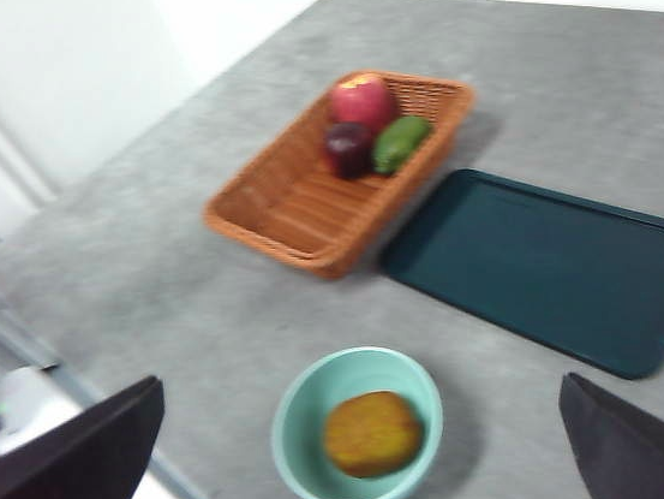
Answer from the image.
I need the approach-axis distance from the fingertips to the flat dark teal rectangular plate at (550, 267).
Answer: 34.7 centimeters
Would you say the flat dark teal rectangular plate is left or right of the gripper?
Answer: right
